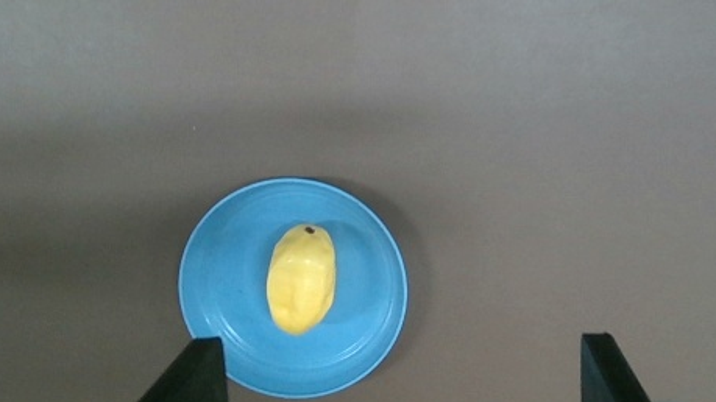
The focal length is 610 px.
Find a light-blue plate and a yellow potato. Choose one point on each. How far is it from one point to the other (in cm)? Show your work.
Light-blue plate: pixel (230, 248), depth ≈ 53.3 cm
Yellow potato: pixel (303, 265), depth ≈ 47.7 cm
Gap in the image plane ≈ 7.8 cm
Depth gap = 53.3 − 47.7 = 5.6 cm
Total distance = √(gap in the image plane² + depth gap²) = √(7.8² + 5.6²) = 9.6 cm
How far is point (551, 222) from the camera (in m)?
0.536
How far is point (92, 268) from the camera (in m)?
0.545
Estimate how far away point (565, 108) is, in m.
0.525
